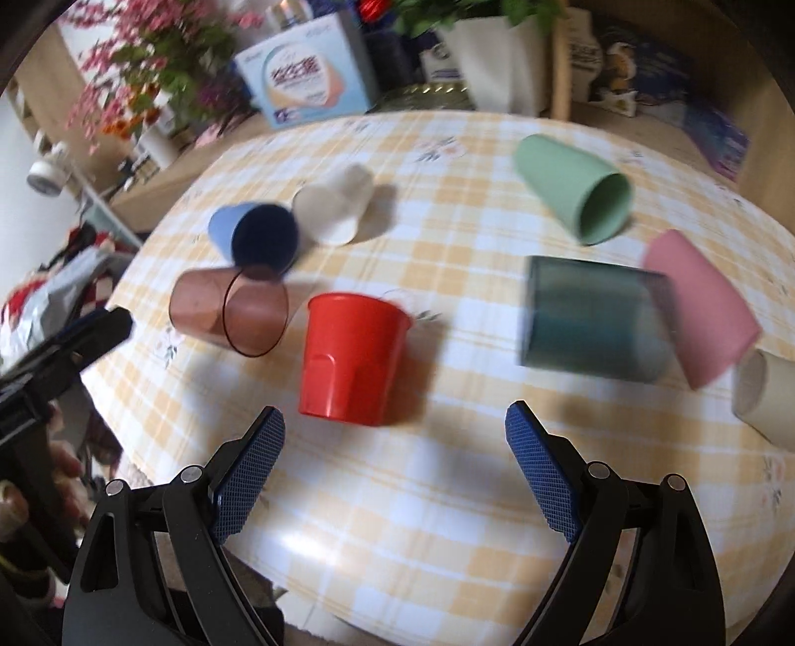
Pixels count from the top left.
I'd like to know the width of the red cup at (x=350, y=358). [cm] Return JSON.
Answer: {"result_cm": 5.3}
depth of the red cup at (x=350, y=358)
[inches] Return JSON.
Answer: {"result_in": 6.1}
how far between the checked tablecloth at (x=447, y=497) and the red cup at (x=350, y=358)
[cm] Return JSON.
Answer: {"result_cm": 9.8}
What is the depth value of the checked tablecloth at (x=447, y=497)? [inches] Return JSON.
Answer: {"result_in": 6.2}
